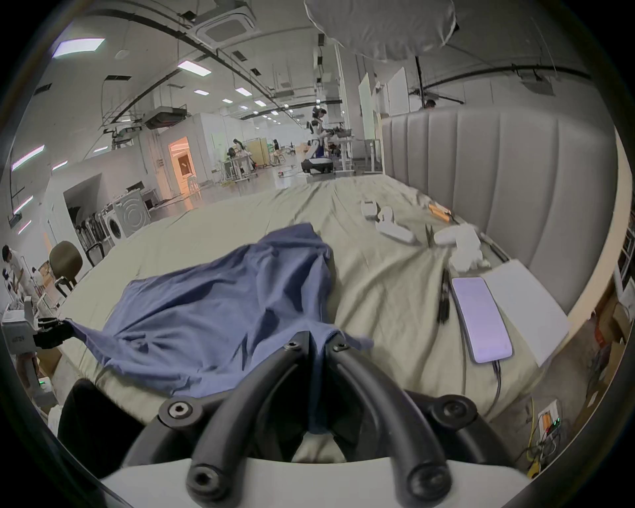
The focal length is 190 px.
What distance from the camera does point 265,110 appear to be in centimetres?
575.5

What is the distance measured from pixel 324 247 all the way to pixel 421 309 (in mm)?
239

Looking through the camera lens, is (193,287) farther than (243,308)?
Yes

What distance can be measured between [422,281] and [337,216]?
34.5 cm

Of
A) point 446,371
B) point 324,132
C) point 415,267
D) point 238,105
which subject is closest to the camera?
point 446,371

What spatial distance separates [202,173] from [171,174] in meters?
1.397

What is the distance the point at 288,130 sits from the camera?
6074 mm

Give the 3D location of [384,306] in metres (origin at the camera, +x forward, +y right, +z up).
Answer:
(0.275, 0.105, -0.082)

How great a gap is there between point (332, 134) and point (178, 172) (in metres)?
6.168

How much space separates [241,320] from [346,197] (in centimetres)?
61.2

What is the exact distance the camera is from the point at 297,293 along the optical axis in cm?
30.4

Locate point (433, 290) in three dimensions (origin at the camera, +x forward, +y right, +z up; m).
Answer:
(0.278, 0.197, -0.062)

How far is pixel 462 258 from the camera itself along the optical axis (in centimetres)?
30.0

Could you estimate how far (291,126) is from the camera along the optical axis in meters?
6.017

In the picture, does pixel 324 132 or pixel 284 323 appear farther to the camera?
pixel 324 132

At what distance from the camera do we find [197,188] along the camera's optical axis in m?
5.639

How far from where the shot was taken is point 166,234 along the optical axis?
0.724 meters

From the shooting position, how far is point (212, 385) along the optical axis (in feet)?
0.531

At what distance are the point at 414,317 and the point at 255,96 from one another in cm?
837.0

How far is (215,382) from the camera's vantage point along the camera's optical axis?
16.6 centimetres

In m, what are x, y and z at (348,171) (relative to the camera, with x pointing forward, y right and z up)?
(3.710, 0.657, 1.764)

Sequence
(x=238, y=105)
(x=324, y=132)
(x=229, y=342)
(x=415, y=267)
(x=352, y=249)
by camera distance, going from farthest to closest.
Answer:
(x=238, y=105) > (x=324, y=132) > (x=352, y=249) > (x=415, y=267) > (x=229, y=342)

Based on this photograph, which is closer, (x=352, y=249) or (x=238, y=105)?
(x=352, y=249)
